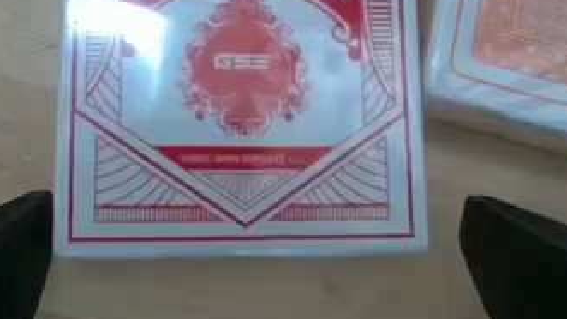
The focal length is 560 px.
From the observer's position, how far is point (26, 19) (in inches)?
4.29

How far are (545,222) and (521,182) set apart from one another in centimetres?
3.0

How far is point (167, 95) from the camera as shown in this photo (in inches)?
3.80

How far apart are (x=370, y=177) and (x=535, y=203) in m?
0.047

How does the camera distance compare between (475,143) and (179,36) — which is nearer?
(179,36)

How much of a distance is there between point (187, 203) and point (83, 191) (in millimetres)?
18

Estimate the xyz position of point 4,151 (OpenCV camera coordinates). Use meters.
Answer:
(-0.057, -0.001, 0.107)

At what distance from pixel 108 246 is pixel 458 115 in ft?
0.236

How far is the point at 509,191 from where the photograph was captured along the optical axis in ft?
0.419

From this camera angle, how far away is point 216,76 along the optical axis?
3.86 inches

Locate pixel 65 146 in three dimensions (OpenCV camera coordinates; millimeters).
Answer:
(-38, -2, 93)

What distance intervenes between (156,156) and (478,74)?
0.203ft

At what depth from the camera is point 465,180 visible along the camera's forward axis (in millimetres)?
126

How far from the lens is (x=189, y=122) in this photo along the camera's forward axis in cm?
9.7

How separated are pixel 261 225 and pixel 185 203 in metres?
0.014

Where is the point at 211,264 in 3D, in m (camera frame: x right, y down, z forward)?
(-0.015, 0.021, 0.114)

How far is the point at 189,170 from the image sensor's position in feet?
0.316

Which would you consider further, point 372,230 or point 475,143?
point 475,143

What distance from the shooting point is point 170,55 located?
0.318 feet

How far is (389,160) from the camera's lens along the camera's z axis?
10.4cm
